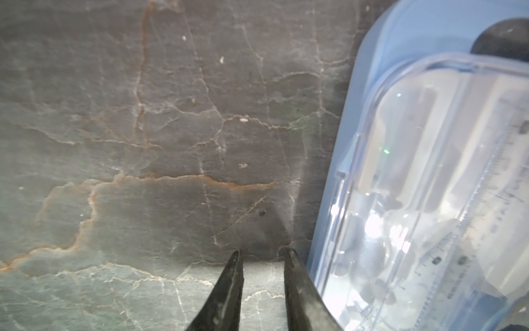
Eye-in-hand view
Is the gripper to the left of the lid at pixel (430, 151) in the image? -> Yes
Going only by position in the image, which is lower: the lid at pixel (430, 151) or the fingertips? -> The fingertips
